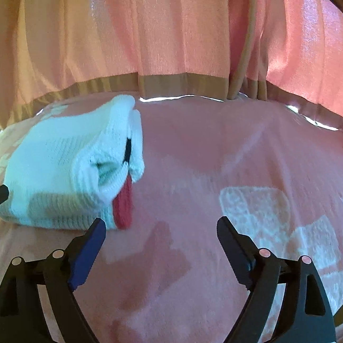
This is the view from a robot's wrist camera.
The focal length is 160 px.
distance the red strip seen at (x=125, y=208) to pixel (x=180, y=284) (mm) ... 96
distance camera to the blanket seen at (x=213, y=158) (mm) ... 246
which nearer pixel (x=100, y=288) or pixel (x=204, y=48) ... pixel (x=100, y=288)
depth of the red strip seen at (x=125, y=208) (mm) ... 165
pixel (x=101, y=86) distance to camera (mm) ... 438
